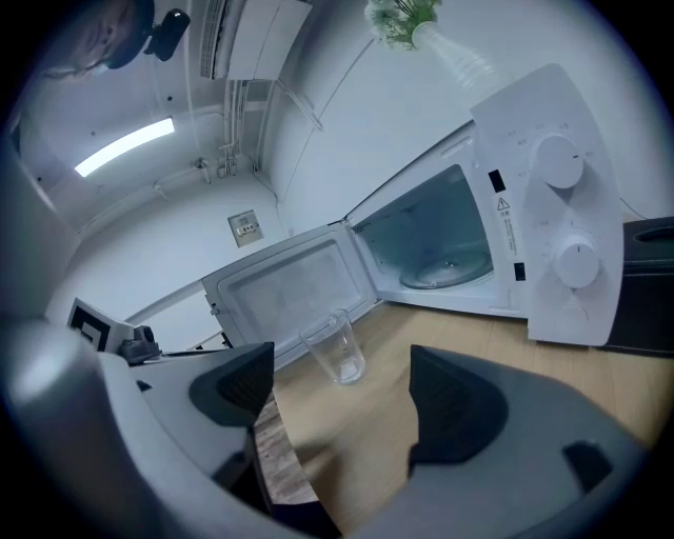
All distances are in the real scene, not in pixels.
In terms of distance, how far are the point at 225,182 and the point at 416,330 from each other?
344.0 centimetres

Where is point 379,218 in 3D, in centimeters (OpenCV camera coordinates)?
(11.1, -14.0, 43.3)

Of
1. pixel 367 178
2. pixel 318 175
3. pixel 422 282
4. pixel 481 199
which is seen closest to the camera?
pixel 481 199

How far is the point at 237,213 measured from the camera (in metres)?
2.384

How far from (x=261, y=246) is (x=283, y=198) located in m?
0.890

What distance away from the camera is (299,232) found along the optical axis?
2421mm

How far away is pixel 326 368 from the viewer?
8.66 inches

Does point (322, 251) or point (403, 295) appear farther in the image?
point (322, 251)

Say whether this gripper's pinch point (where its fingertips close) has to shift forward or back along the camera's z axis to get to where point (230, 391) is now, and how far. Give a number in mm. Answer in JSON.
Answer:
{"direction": "back", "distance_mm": 63}

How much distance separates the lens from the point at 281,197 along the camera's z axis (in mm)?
2460

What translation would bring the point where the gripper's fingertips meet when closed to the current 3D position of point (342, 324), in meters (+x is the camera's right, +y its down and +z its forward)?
(0.010, 0.027, 0.109)

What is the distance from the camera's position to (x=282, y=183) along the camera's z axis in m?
2.238

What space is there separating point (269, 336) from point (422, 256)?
0.501 meters

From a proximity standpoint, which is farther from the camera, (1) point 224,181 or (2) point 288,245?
(1) point 224,181

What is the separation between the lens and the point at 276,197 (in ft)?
8.724

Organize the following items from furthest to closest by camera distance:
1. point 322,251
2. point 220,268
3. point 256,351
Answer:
point 322,251, point 220,268, point 256,351

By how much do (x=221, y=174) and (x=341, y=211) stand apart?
2487 millimetres

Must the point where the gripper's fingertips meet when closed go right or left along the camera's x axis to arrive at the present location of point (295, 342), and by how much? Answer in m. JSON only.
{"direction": "left", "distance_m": 0.092}

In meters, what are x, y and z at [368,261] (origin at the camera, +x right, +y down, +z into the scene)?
(0.072, -0.016, 0.408)

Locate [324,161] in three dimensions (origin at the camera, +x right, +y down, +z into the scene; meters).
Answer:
(-0.149, -1.018, 1.358)

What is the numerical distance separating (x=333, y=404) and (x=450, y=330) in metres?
0.211

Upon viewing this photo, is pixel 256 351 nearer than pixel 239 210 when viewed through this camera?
Yes

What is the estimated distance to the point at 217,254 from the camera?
7.113 feet

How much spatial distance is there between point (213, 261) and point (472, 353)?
2940mm

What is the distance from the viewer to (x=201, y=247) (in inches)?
80.82

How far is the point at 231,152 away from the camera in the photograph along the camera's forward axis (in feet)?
6.223

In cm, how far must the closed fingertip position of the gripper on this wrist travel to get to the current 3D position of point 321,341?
10.9
